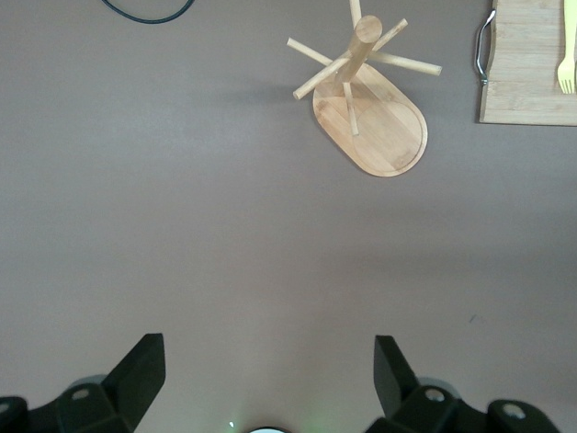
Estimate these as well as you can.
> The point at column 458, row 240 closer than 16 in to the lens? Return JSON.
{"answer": false}
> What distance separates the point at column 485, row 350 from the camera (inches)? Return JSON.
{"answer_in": 26}
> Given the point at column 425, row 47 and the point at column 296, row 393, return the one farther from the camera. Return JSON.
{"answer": "point at column 296, row 393"}
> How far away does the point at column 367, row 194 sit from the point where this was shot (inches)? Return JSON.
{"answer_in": 25}
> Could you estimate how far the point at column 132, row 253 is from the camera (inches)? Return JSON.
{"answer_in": 26}
